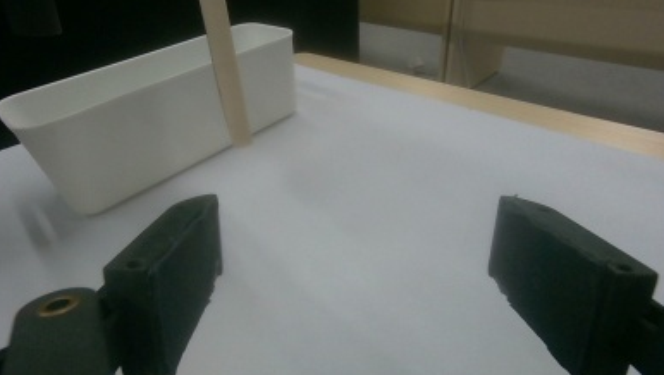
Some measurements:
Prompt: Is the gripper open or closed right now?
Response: The gripper is open, with its fingers spread apart.

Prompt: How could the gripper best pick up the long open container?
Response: Pinch one of its upper walls

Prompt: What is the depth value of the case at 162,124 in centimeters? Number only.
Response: 33.6

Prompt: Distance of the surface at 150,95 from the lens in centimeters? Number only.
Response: 31.9

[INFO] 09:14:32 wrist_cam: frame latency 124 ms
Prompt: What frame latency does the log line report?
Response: 124 ms

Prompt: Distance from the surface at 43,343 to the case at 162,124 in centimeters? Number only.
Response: 31.8

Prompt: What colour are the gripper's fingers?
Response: The gripper's fingers are a dark grey, close to black.

